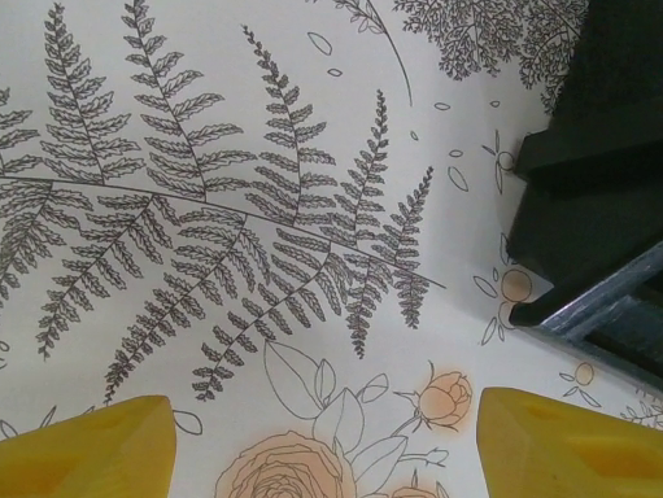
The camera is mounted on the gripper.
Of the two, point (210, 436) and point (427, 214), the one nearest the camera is point (210, 436).
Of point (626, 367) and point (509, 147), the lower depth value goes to point (626, 367).
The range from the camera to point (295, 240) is 14 centimetres.
